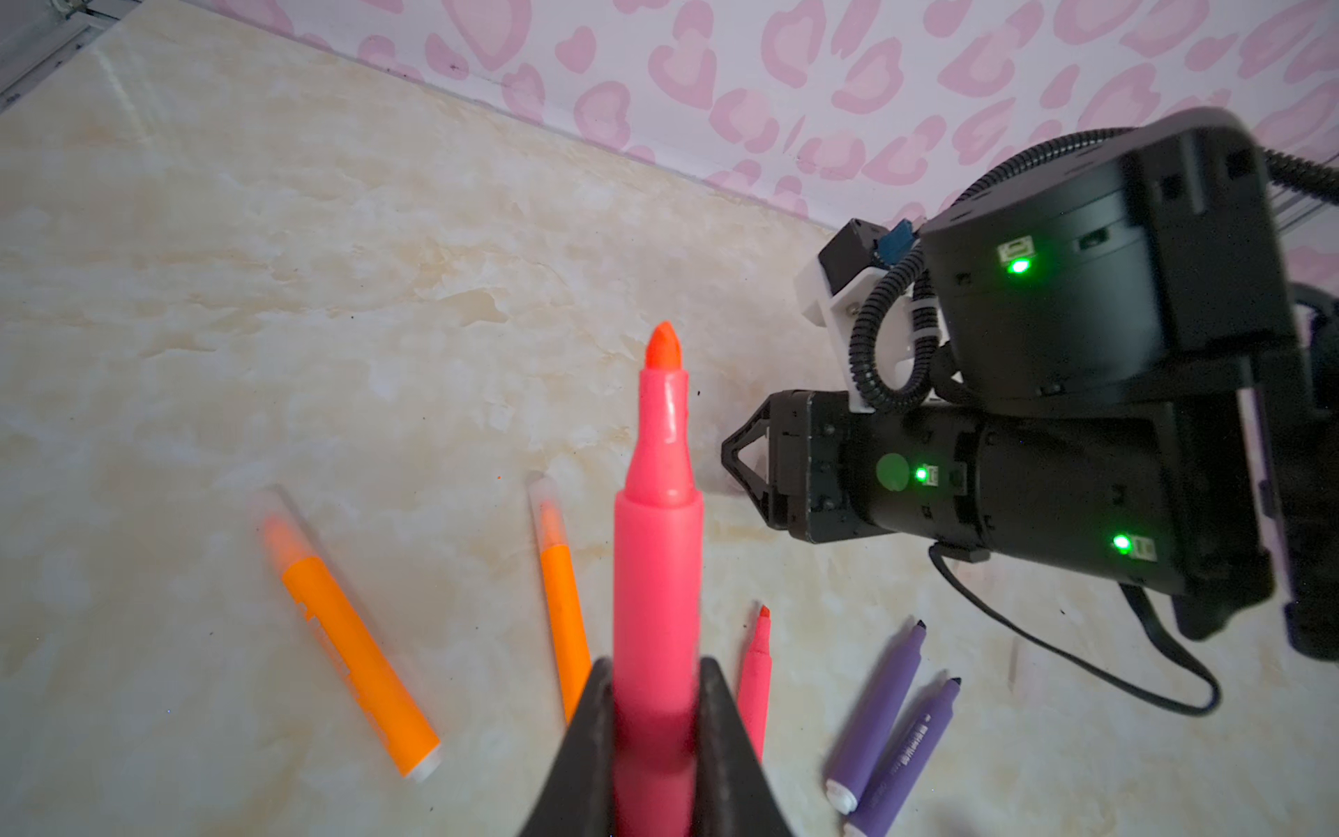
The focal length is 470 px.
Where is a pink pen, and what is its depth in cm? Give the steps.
Pixel: (657, 507)
Edge pixels: (614, 578), (700, 580)
Size in the image = √((700 − 614)² + (580 − 578)²) = 86 px
Real size ≈ 1.4 cm
Distance from the camera = focal length × real size / size in the image = 470 × 1.4 / 86 = 7.7 cm
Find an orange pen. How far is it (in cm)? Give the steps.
Pixel: (402, 727)
Edge pixels: (258, 497), (430, 772)
Size in the image = √((430 − 258)² + (772 − 497)²) = 324 px
Real size ≈ 13.8 cm
Distance from the camera = focal length × real size / size in the image = 470 × 13.8 / 324 = 20.0 cm
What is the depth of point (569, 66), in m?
0.433
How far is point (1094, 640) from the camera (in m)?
0.362
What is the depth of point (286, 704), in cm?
18.5
